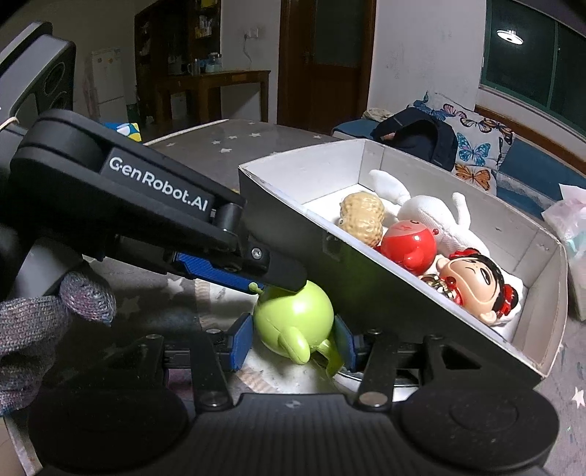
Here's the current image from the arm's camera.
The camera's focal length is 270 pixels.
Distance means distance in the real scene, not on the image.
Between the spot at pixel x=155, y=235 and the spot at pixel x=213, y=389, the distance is 2.3 inches.
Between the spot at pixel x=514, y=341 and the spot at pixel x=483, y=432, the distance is 7.9 inches.
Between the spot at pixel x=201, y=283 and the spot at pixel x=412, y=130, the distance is 47.9 inches.
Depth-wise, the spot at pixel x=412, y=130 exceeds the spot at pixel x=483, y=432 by 41.0 inches.
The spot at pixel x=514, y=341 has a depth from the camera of 6.5 inches.
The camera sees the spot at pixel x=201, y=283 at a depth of 8.7 inches.
